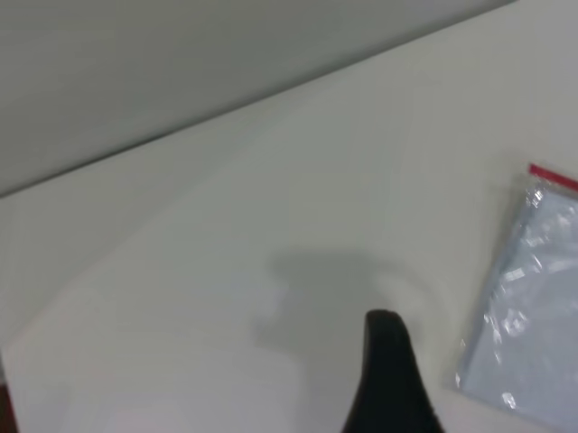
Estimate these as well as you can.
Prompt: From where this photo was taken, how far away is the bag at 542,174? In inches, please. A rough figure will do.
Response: about 22 inches

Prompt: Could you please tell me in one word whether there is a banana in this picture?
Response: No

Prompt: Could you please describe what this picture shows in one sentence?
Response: A clear bag with a red edge lies at the right of a plain pale surface, with a dark, finger-like shape at the bottom of the view.

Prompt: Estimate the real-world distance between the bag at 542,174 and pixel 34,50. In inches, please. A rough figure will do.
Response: about 19 inches

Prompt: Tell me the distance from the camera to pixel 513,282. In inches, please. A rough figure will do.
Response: about 21 inches

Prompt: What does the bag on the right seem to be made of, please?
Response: It seems to be made of clear plastic.

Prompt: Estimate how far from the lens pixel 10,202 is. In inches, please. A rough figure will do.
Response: about 25 inches

